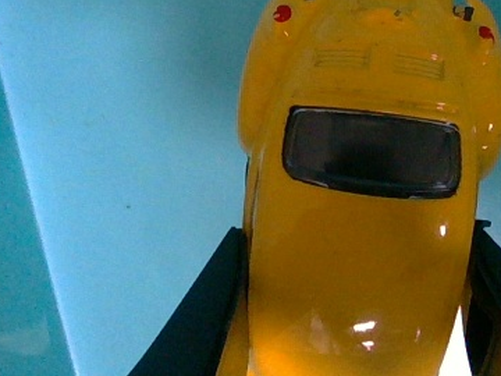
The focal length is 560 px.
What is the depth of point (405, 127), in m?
0.080
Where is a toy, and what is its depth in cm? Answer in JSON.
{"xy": [372, 109], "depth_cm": 8.0}
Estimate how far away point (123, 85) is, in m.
0.150
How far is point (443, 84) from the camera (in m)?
0.082
